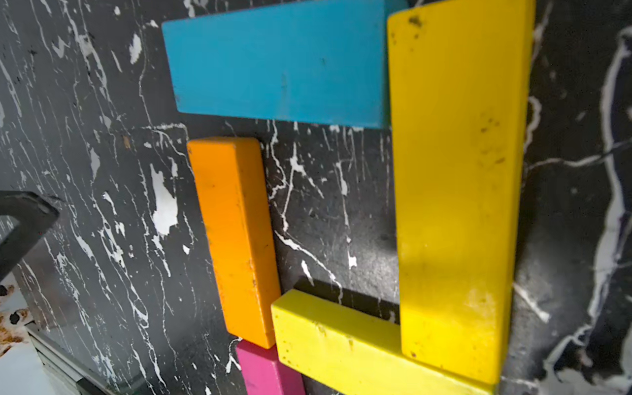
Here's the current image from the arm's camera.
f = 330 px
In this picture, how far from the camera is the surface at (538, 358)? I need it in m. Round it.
0.09m.

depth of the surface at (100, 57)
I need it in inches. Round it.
8in.

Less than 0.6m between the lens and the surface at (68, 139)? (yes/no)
Yes.

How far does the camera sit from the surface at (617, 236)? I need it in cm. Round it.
7cm.

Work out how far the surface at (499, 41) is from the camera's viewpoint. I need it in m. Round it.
0.06m.

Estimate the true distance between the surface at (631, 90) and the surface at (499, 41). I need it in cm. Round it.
3cm.

